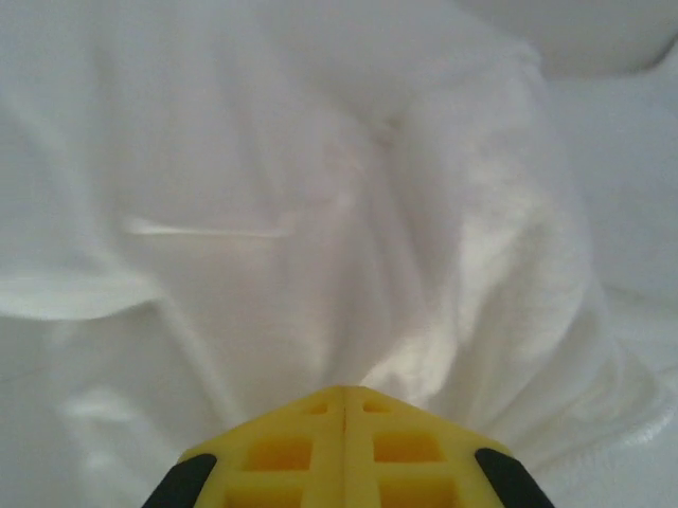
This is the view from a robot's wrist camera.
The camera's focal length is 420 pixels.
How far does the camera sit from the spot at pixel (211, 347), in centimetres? 13.3 cm
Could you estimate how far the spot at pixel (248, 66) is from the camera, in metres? 0.143 m
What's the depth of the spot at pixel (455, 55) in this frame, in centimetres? 16.3 cm
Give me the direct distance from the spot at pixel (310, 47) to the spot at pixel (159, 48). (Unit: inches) 2.0 in
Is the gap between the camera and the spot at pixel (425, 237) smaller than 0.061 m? no
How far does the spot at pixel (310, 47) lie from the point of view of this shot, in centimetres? 14.9 cm
